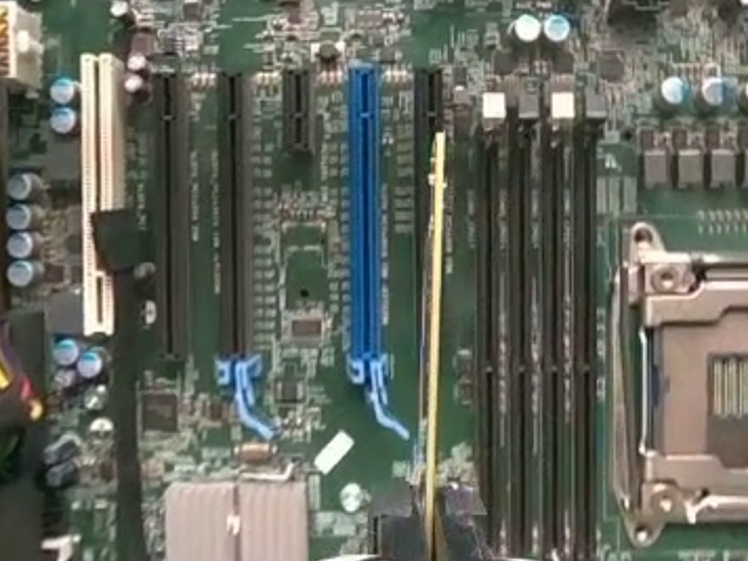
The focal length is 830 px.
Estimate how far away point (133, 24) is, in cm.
26.3
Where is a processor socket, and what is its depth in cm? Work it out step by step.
Location: (734, 381)
Edges: (733, 255), (733, 522)
Size in pixels = 522 - 255 = 267 px
Real size ~ 8.4 cm
Depth = focal length * real size / size in pixels = 830 * 8.4 / 267 = 26.1 cm
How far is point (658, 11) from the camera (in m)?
0.25
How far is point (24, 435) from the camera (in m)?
0.24
